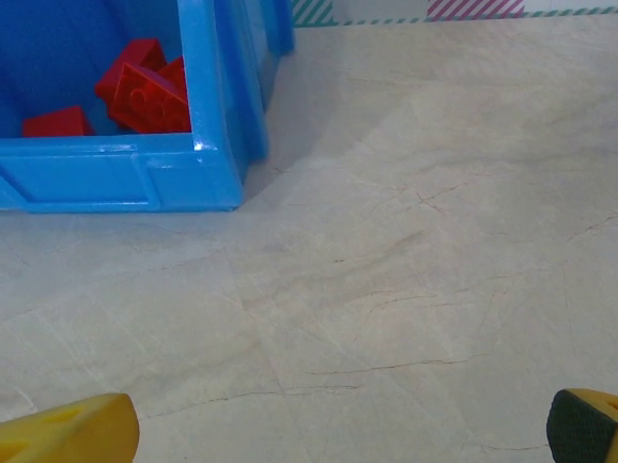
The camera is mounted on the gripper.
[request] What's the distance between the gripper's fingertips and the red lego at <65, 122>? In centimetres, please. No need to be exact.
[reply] It's 24 centimetres.
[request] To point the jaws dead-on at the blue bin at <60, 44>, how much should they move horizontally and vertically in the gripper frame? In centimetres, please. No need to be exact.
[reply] Move 18 centimetres left and 8 centimetres up.
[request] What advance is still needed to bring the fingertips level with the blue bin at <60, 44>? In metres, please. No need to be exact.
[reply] It's 0.23 metres.
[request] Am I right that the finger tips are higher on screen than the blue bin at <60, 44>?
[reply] No.
